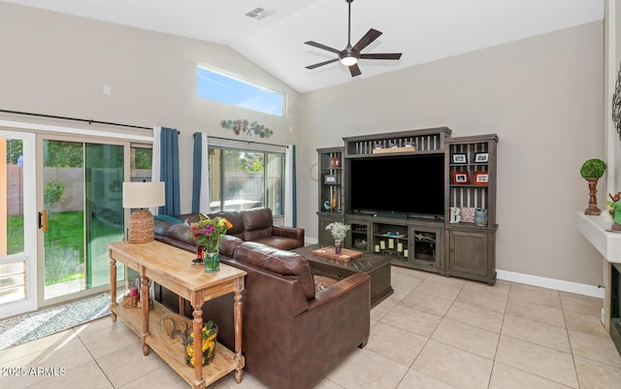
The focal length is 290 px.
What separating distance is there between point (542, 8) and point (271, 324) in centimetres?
481

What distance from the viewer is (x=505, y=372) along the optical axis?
7.47 feet

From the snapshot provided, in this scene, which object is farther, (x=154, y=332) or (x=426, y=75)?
(x=426, y=75)

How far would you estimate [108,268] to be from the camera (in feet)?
13.1

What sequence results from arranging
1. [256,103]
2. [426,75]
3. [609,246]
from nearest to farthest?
[609,246] < [426,75] < [256,103]

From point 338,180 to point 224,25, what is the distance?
3362 mm

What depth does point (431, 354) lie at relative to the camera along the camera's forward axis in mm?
2516

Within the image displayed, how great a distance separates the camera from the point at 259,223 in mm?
5145

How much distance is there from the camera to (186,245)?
2.86 meters

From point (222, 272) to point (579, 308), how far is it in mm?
4058

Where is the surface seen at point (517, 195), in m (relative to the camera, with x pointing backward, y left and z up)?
(-4.22, -3.01, -0.01)

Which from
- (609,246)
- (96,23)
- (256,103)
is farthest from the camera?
(256,103)

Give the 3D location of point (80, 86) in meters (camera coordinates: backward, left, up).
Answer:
(-3.61, 2.87, 1.34)

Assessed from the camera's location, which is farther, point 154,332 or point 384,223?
point 384,223

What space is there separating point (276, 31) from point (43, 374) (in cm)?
501

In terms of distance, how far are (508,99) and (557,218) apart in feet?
5.93

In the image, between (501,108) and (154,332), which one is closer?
(154,332)

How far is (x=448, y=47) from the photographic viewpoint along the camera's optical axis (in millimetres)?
4523

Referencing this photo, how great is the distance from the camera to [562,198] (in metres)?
3.91

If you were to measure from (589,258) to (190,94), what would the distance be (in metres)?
6.22

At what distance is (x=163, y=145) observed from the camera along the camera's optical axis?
4324 mm

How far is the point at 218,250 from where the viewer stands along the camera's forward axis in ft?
7.72

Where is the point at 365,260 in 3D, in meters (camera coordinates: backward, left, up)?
(-3.69, -0.70, -0.84)
